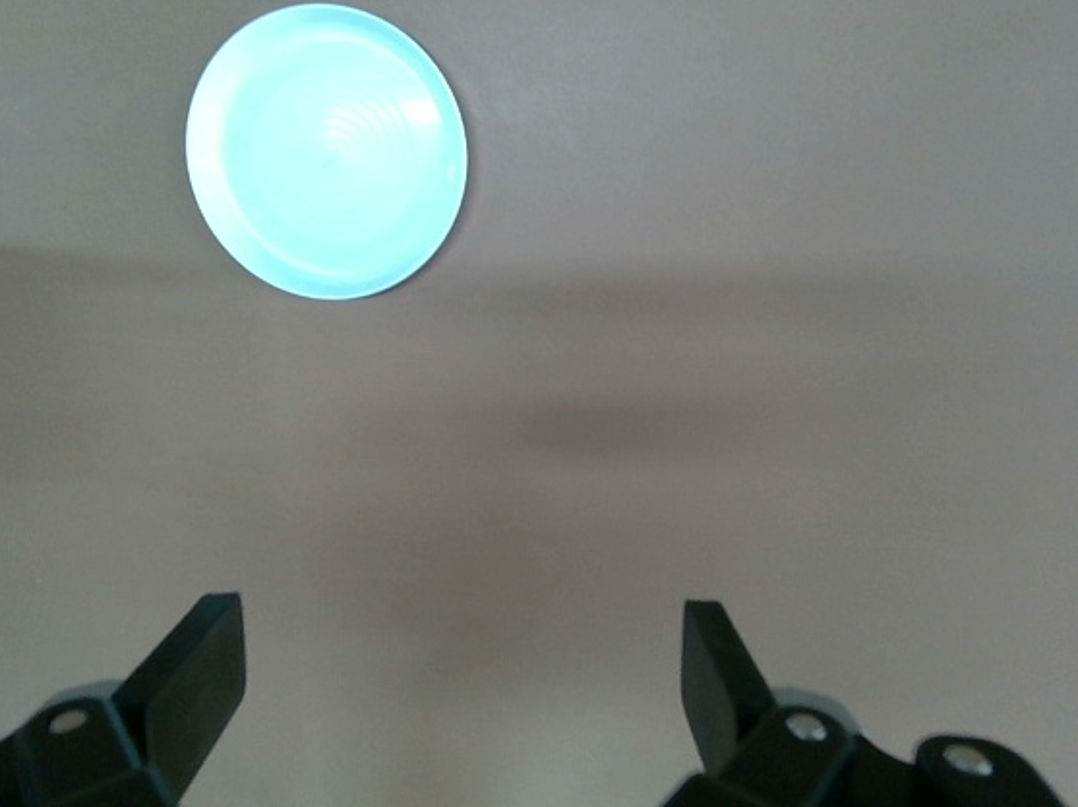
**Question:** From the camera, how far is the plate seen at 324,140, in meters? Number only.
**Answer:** 0.491

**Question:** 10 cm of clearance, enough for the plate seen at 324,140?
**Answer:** No.

